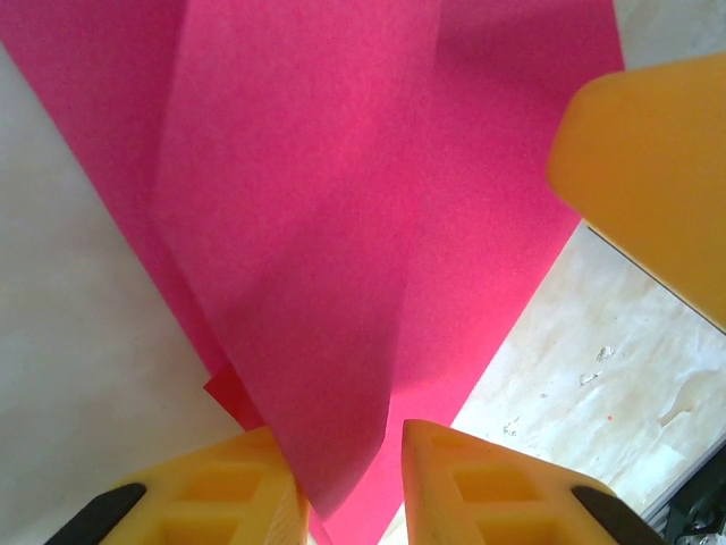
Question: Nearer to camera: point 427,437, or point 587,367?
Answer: point 427,437

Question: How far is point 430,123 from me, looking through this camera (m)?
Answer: 0.082m

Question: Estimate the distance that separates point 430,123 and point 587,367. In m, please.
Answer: 0.117m

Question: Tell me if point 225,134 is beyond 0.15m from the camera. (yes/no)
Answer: no

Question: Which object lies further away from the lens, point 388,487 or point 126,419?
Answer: point 388,487

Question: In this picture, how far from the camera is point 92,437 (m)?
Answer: 0.077m

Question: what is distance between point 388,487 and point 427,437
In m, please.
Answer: 0.038m

